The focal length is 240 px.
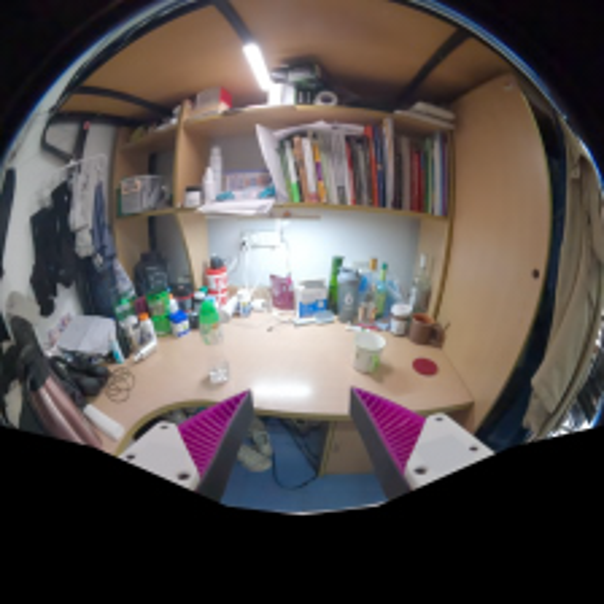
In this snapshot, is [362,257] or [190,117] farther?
[362,257]

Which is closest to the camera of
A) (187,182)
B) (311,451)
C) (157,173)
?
(187,182)

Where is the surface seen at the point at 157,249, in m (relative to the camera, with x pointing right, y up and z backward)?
(-0.823, 0.293, -1.138)

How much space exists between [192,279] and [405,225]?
1040mm

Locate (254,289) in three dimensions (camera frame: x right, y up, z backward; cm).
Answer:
(-22.2, 5.2, -109.0)

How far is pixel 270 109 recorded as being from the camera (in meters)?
0.559

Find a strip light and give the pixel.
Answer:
(257, 60)

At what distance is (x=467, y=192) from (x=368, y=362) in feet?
2.087

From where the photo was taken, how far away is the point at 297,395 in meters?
0.584

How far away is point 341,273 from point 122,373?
2.844 feet

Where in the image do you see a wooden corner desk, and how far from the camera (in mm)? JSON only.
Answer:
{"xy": [284, 373], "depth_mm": 663}

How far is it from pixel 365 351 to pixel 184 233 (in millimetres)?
769

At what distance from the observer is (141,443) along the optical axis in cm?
7.0

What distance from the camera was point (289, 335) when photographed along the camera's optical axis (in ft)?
2.829

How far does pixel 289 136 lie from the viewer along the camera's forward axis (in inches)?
25.83

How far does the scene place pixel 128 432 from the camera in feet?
1.233

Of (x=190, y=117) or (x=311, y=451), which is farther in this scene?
(x=311, y=451)

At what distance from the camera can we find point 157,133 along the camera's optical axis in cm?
59.9

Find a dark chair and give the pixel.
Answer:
(49, 378)

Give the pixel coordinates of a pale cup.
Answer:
(370,349)

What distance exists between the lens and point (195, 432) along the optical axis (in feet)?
0.309
